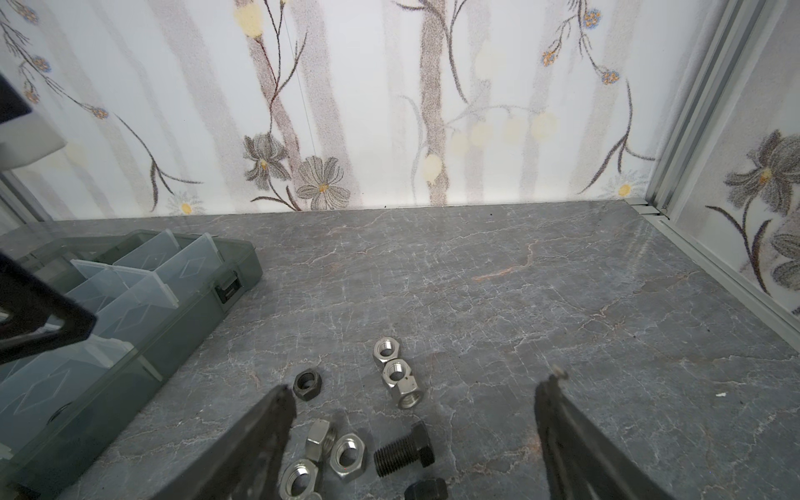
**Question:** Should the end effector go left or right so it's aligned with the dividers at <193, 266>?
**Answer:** Left

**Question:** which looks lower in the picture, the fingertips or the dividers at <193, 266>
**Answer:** The fingertips

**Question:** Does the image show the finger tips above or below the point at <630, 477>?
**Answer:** Above

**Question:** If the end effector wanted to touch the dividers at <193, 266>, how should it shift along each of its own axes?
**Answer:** 0.259 metres left, 0.086 metres down and 0.226 metres forward

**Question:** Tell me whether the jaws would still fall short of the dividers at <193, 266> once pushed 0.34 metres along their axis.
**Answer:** No

